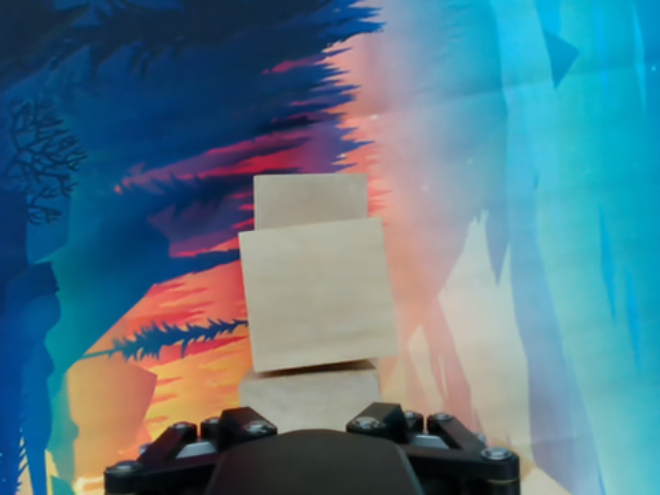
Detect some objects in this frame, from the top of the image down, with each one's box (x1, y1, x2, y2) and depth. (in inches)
wooden block: [254, 173, 368, 230]; 12.6 in
wooden block: [239, 217, 397, 371]; 10.2 in
wooden block: [239, 362, 381, 433]; 10.1 in

